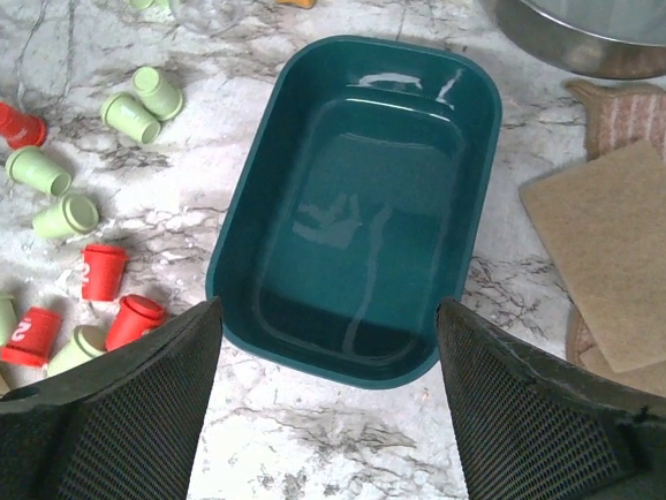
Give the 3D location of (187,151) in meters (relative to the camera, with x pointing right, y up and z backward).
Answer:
(-0.130, 0.087, -0.404)

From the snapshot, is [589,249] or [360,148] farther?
[360,148]

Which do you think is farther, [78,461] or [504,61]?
[504,61]

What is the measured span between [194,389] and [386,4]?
413 mm

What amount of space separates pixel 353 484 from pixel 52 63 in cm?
47.5

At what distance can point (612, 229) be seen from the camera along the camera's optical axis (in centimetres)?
32.2

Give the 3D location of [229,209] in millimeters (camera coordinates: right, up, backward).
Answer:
(-71, 28, -311)

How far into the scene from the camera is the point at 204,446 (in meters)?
0.33

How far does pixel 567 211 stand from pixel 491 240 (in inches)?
2.29

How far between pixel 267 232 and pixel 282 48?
18.3cm

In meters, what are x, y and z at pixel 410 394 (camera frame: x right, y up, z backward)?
(0.057, -0.106, -0.327)

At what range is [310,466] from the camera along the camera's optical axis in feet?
1.06

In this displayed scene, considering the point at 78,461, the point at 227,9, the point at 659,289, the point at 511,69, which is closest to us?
the point at 78,461

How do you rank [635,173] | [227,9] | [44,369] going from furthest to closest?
[227,9]
[44,369]
[635,173]

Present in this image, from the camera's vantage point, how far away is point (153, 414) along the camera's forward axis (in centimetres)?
9.3

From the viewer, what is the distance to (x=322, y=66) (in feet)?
1.17

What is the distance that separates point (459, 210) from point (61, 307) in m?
0.33

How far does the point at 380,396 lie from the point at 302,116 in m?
0.23

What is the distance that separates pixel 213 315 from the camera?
0.459 feet

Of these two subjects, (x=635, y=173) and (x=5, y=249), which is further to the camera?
(x=5, y=249)

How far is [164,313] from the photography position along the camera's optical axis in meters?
0.36

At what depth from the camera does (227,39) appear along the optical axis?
1.419 feet

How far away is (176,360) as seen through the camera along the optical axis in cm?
10.6
